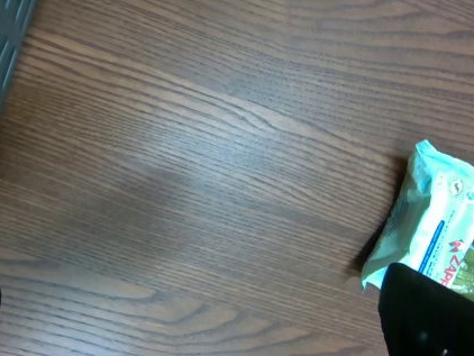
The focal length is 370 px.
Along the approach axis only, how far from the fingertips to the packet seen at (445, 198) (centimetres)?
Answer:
16.1 cm ahead.
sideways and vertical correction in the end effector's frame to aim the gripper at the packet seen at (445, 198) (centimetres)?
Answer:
The gripper should go 19.8 cm to the right and 7.8 cm down.
